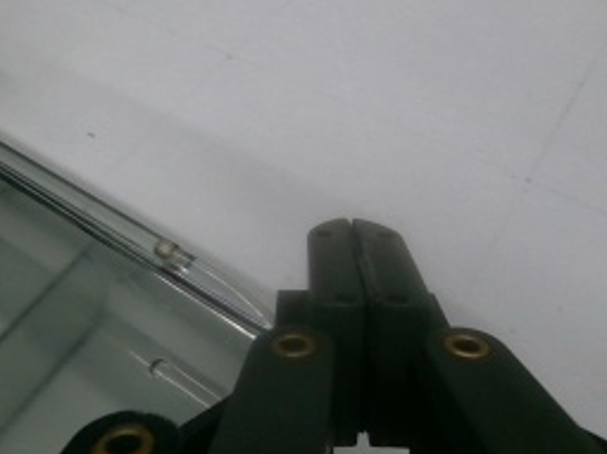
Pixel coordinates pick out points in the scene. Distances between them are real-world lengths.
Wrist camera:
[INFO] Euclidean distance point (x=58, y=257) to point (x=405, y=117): 4.8 inches
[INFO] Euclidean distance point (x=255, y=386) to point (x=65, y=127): 6.2 inches
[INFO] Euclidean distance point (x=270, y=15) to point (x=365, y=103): 2.5 inches
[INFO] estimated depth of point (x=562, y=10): 8.4 inches
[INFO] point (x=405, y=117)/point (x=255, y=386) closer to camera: point (x=255, y=386)
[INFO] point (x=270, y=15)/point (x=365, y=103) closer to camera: point (x=365, y=103)
